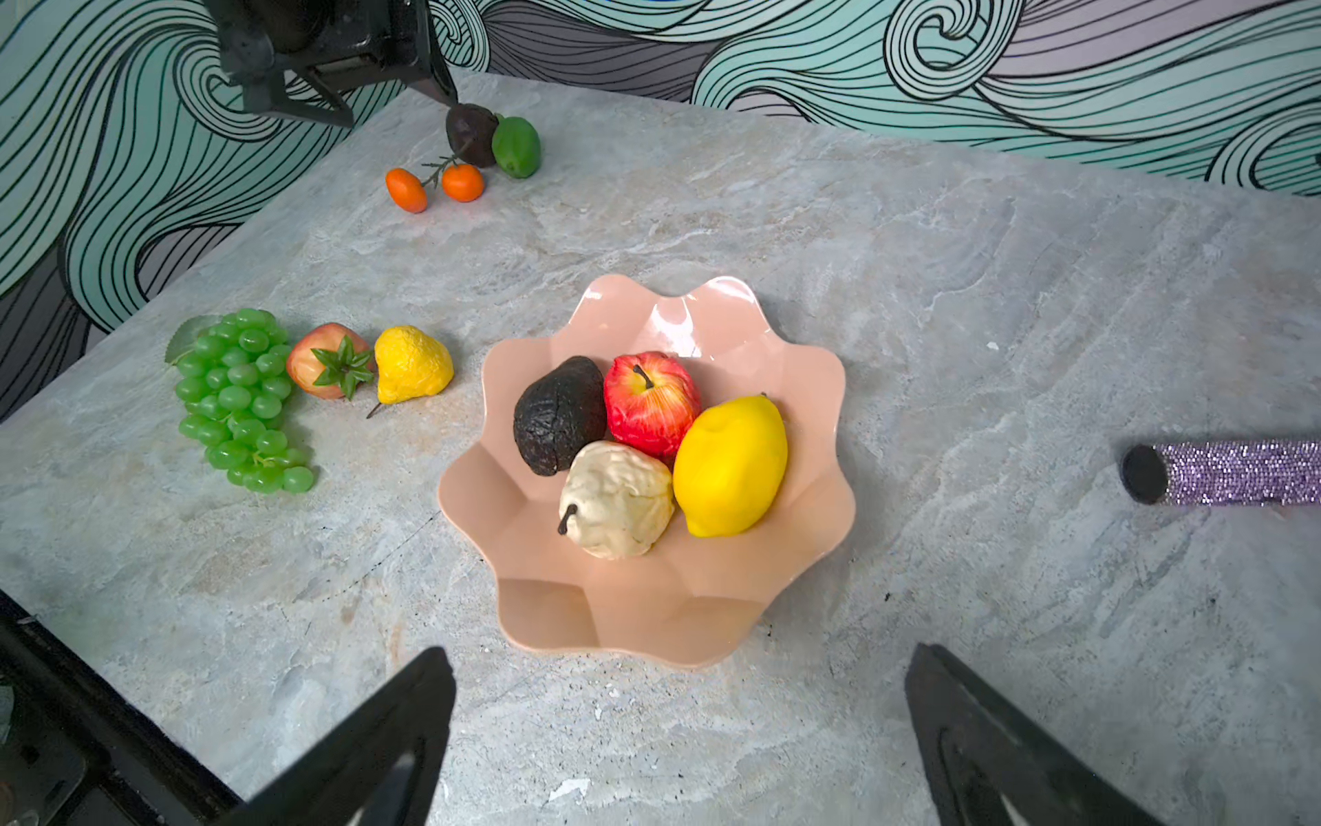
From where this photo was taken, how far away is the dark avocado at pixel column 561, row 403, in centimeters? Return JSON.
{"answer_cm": 28.7}
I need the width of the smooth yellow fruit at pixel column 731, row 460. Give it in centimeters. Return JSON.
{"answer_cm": 6.6}
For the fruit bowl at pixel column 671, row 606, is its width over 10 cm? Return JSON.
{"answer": true}
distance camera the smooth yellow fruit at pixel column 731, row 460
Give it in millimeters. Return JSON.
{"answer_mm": 259}
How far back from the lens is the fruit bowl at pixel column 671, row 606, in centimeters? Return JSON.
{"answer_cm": 26.3}
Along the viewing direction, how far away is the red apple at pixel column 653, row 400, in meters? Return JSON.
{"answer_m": 0.286}
